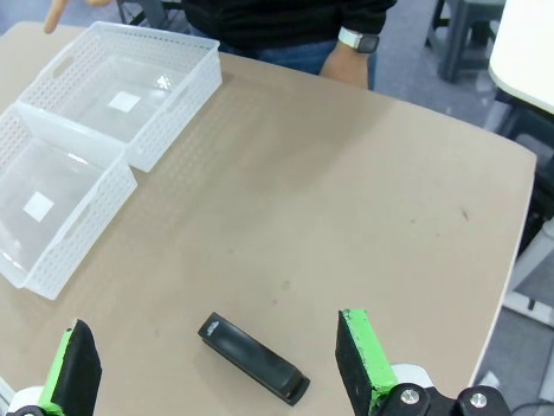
I'm curious how wide the stapler @ column 252, row 360 is. (Unit: centimetres) Just the number.
Answer:
3.2
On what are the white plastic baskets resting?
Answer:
On the beige table.
distance from camera to the stapler @ column 252, row 360, in centimetres? Just the number.
Answer:
38.9
Length of the stapler @ column 252, row 360, in centimetres? Just the number.
Answer:
11.9
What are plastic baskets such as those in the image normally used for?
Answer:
They are normally used for storing and organising small items.
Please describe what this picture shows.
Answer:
The picture shows a beige table holding white plastic baskets and a dark handheld object, with a gripper's green-and-black fingers in the foreground and a person at the far side.
